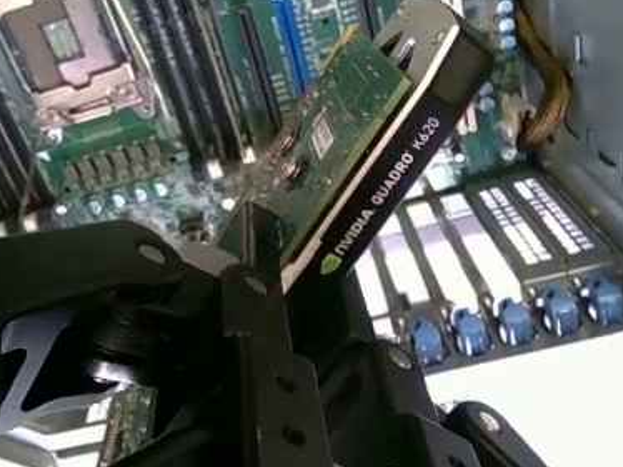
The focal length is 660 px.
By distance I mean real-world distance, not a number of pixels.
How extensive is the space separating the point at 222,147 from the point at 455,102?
25.5cm

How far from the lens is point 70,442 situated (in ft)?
0.99

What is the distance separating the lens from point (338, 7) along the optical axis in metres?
0.35

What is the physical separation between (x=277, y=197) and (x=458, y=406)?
68 millimetres

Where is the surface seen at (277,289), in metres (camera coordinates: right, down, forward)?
(-0.006, 0.010, 0.118)

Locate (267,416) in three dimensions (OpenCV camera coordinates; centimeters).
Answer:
(-0.5, 2.3, 8.0)

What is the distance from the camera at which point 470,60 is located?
0.424 feet

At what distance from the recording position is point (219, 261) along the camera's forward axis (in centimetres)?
12.4

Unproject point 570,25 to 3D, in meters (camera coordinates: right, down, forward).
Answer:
(0.118, -0.094, 0.316)

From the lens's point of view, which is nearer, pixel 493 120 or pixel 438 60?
pixel 438 60

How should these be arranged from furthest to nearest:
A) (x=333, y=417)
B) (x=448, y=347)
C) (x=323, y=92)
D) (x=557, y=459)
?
1. (x=557, y=459)
2. (x=448, y=347)
3. (x=323, y=92)
4. (x=333, y=417)

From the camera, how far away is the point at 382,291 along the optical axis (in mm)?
332

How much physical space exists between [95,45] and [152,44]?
0.03m

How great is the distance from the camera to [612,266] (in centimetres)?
30.6

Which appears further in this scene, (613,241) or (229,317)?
(613,241)

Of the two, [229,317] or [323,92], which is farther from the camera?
[323,92]

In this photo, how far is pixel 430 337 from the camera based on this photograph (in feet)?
0.99

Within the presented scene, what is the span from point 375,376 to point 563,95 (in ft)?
0.80

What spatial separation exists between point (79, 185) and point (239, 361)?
32.1cm

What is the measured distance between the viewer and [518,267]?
318mm

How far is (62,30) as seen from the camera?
1.114ft

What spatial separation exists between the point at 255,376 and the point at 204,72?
0.29 m

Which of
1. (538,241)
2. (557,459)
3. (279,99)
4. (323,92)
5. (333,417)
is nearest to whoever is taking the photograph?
(333,417)
